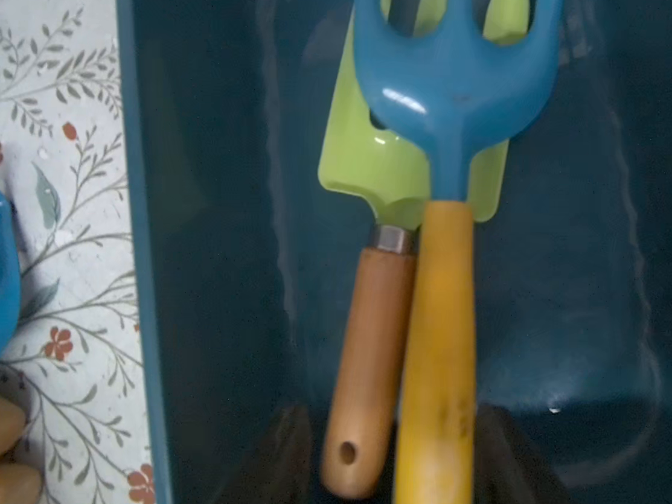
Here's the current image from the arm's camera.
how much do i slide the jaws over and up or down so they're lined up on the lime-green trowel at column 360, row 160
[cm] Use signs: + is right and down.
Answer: [-1.3, -3.0]
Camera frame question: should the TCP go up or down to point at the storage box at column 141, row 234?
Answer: up
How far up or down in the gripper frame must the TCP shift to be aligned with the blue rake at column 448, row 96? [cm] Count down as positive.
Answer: -5.9
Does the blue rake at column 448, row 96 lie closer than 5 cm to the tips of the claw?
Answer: No.
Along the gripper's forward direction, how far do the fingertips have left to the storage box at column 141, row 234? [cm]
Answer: 3.3
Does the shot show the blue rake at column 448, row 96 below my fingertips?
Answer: No.
